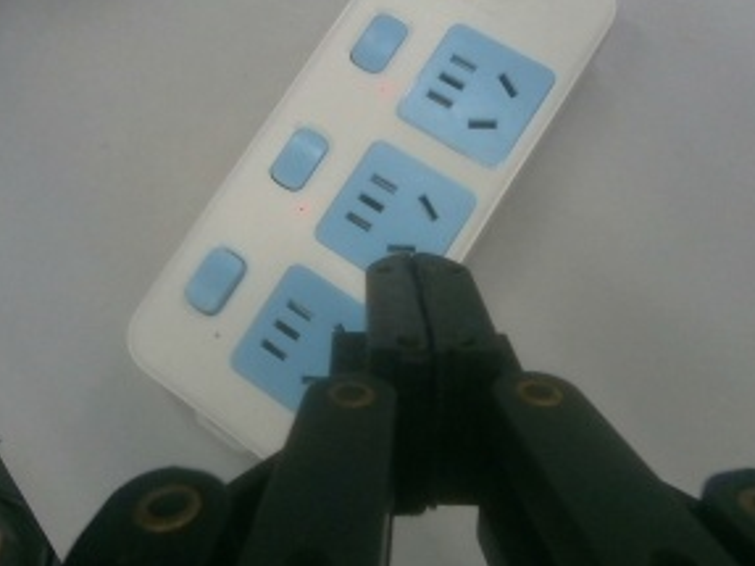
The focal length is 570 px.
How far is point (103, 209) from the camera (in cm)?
20.0
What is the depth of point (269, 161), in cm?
16.5
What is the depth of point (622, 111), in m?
0.18
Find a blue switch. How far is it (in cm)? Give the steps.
Pixel: (385, 35)
Opposite edges: (363, 66), (395, 18)
Size in pixels = √((395 - 363)² + (66 - 18)²) = 58 px
True size ≈ 1.7 cm
Distance from the camera = focal length · true size / size in pixels = 570 · 1.7 / 58 = 16.7 cm
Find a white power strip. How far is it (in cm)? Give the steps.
Pixel: (372, 175)
Opposite edges: (275, 113), (470, 248)
Size in pixels = √((470 - 275)² + (248 - 113)²) = 237 px
True size ≈ 6.9 cm
Distance from the camera = focal length · true size / size in pixels = 570 · 6.9 / 237 = 16.6 cm
